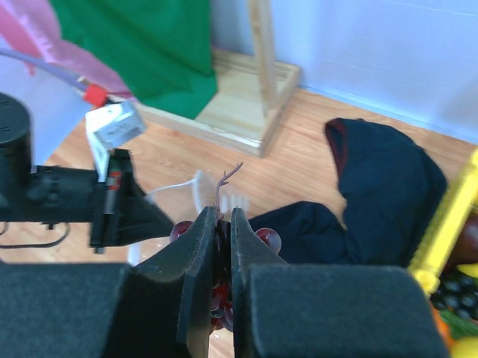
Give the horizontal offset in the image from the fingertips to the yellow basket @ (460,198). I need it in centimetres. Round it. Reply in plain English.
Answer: For the yellow basket: 26 cm right.
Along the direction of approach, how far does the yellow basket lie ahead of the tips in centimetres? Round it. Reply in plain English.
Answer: Still 11 cm.
